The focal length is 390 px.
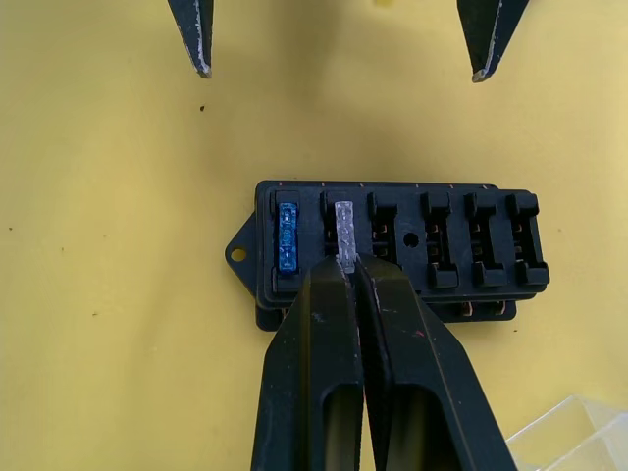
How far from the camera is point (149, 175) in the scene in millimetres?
135

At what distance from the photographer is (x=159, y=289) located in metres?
0.128

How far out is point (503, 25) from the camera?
9.7 centimetres

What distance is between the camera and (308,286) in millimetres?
76

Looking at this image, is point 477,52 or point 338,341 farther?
point 477,52

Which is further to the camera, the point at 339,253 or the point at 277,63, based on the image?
the point at 277,63

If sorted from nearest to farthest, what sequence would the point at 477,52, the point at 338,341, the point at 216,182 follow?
the point at 338,341 < the point at 477,52 < the point at 216,182

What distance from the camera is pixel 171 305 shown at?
128 mm

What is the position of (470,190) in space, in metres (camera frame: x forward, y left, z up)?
(0.127, -0.052, 0.014)

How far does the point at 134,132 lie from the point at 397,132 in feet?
0.330

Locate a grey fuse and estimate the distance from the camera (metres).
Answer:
[344, 234], 0.111 metres

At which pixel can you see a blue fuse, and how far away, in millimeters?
(287, 238), 112 millimeters

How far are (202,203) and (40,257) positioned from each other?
0.055 metres

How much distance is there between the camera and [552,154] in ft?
0.552

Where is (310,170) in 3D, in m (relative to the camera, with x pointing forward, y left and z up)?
(0.147, 0.001, 0.024)

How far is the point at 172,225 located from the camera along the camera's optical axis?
5.22 inches

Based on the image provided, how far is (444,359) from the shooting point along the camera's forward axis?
63 mm

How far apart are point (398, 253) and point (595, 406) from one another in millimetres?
105

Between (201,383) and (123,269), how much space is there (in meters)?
0.046
